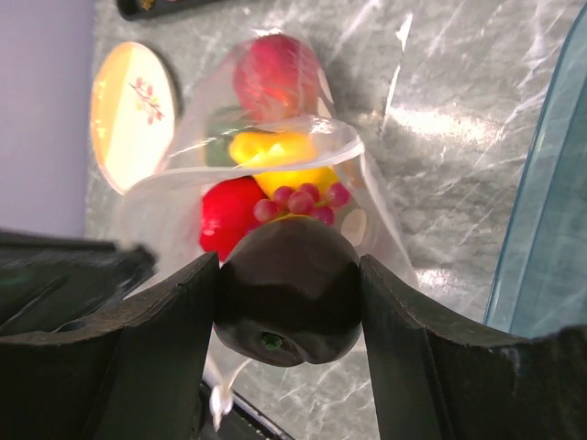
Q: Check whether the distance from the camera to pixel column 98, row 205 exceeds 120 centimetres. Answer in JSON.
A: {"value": false}
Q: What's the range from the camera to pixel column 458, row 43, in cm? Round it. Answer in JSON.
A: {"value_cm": 26}
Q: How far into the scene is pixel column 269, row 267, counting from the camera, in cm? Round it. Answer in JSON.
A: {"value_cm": 13}
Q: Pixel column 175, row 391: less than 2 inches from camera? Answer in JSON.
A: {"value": false}
